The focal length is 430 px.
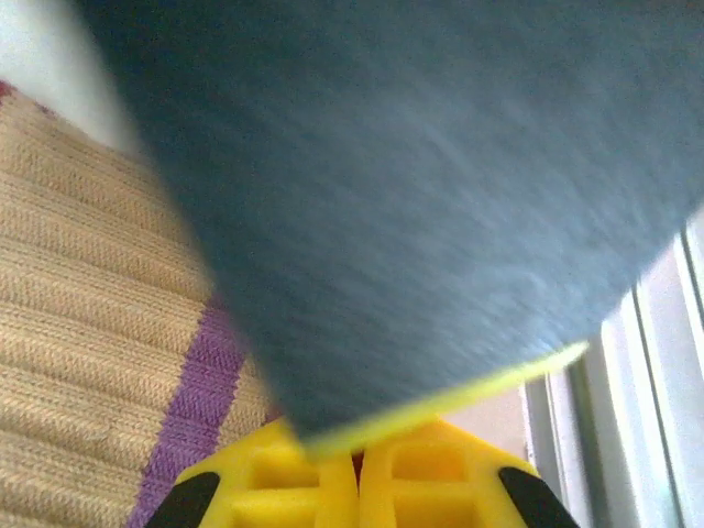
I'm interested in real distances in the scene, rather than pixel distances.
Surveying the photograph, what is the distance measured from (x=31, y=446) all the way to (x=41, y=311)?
0.028 m

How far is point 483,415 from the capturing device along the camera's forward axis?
0.384 feet

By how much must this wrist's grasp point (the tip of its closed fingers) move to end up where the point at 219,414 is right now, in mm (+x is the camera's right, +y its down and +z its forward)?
(-32, 0, 5)

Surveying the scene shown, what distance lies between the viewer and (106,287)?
9.8 centimetres

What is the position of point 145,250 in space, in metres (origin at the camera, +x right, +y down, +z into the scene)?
(-0.049, -0.003, 0.103)

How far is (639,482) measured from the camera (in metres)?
0.122

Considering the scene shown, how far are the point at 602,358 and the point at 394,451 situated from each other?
0.094 metres

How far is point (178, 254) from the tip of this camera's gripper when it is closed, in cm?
5.8

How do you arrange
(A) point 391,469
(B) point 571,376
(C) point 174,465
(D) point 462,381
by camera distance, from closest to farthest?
(D) point 462,381 < (A) point 391,469 < (C) point 174,465 < (B) point 571,376

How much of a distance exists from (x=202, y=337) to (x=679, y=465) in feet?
0.466

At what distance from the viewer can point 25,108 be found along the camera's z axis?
101 millimetres

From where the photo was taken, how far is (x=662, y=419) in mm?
131

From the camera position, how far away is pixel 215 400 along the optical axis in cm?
9.9

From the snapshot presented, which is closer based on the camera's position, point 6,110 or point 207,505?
point 207,505

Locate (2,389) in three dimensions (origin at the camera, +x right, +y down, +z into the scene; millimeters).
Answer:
(-72, 26, 88)

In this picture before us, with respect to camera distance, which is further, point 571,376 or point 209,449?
point 571,376

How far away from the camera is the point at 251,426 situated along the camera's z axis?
0.101 m

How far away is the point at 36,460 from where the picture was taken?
8.7cm

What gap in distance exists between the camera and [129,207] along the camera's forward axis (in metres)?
0.104

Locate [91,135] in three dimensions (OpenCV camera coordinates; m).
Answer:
(-0.063, -0.031, 0.103)

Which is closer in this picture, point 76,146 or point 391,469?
point 391,469

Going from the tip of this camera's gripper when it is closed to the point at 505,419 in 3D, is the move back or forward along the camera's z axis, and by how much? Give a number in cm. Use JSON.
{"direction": "forward", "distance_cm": 2.5}

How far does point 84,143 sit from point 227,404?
0.071 metres

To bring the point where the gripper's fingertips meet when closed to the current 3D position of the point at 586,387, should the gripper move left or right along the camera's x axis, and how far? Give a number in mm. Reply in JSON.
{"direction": "right", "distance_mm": 71}

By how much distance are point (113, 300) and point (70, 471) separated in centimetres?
3.6

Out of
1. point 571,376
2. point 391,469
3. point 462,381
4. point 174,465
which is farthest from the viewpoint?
point 571,376

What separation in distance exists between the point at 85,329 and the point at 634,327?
156 mm
